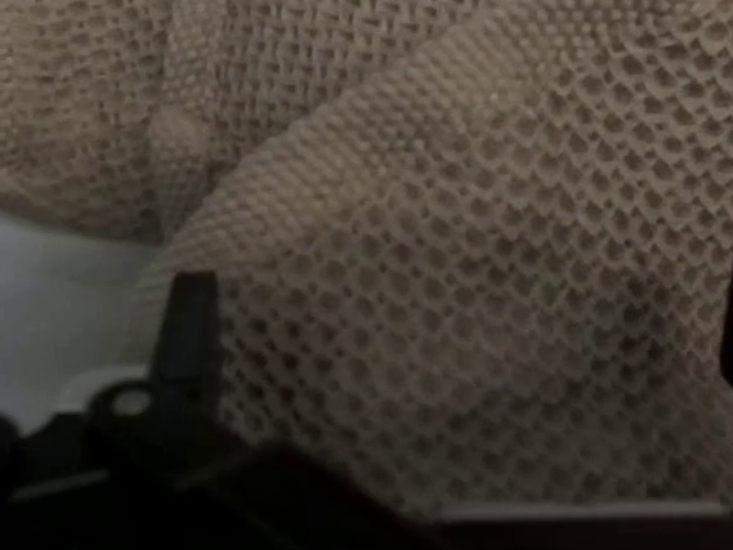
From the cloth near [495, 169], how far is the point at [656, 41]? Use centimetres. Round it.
4 centimetres.
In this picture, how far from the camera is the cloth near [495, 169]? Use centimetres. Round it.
16 centimetres.
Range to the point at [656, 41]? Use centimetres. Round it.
16 centimetres.
